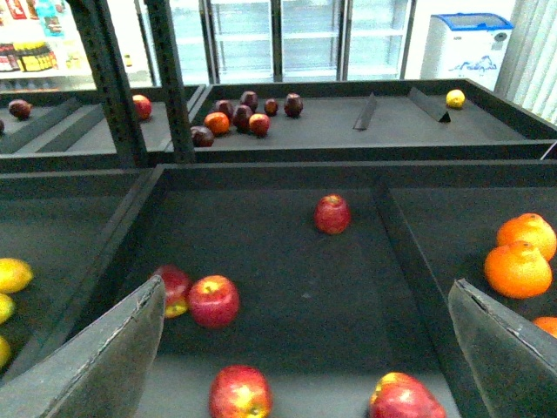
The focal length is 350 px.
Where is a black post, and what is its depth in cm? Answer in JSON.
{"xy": [91, 13], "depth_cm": 72.3}
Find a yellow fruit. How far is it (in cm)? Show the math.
Pixel: (16, 274)
Edge pixels: (16, 259), (16, 292)
Apparent size = 292 - 259 = 33 px
Physical size ≈ 6.2 cm
Distance from the camera = focal length * physical size / apparent size = 350 * 6.2 / 33 = 65.8 cm
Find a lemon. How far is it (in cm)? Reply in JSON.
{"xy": [457, 104], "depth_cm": 146.8}
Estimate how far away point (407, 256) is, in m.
0.672
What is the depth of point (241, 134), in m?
1.275
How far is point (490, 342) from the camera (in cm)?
8.3
